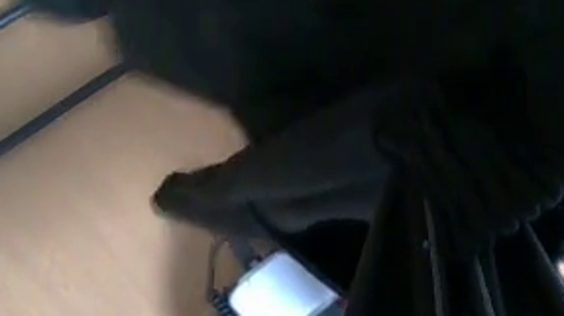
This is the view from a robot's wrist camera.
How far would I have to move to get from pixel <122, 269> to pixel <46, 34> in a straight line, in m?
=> Looks like 0.407 meters.
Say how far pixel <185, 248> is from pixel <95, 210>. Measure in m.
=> Just about 0.155 meters.
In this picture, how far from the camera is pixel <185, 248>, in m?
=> It's about 1.120 meters away.
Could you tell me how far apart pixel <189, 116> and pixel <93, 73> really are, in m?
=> It comes to 0.166 meters.
